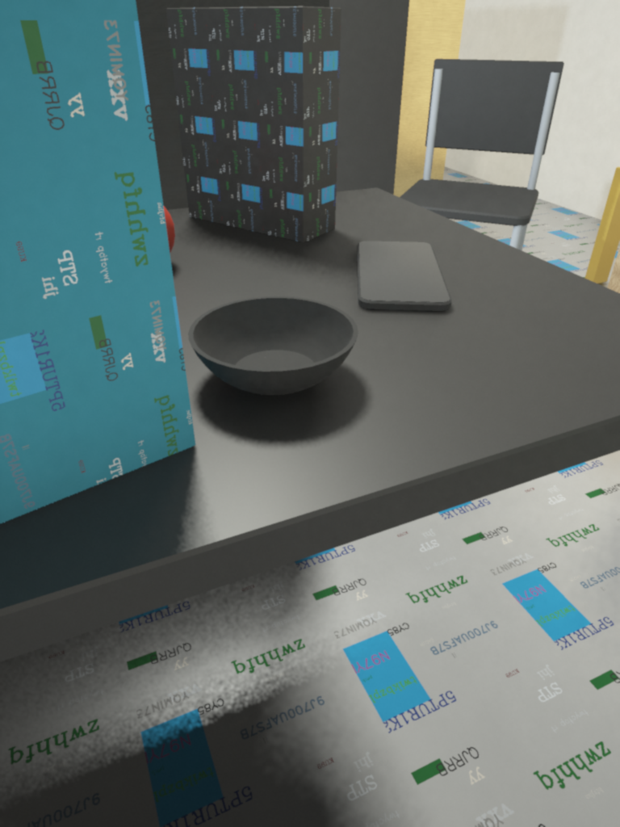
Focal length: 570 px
Query: Seen from the camera, which is farther off, the bowl seen at (x=273, y=342) or the phone seen at (x=400, y=277)?
Result: The phone.
Query: How far back from the lens is the spot at (x=154, y=260)? Write numbers in words.
Result: Ten inches.
Query: Now determine: the spot at (x=144, y=160) or the spot at (x=338, y=203), which is farther from the camera?
Result: The spot at (x=338, y=203).
Query: Tell me the distance from the camera to the spot at (x=173, y=252). Write numbers in words.
Result: Twenty-three inches.
Query: Tell me the distance from the camera to the spot at (x=591, y=128). Write numbers in words.
Result: One hundred thirty inches.
